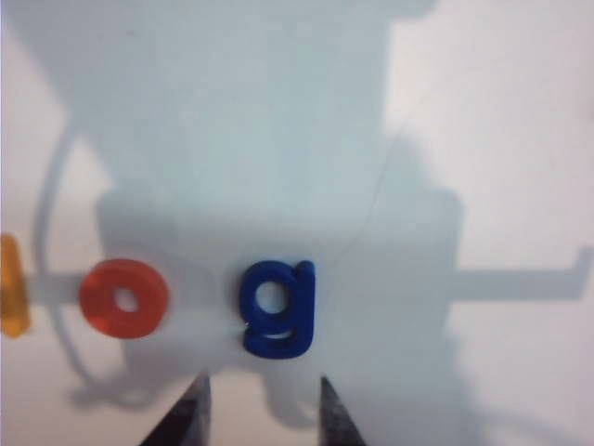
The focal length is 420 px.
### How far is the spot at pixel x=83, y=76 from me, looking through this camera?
0.104 m.

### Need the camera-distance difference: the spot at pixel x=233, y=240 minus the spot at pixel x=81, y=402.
-0.021 m.

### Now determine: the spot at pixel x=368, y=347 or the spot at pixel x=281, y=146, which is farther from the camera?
The spot at pixel x=368, y=347.

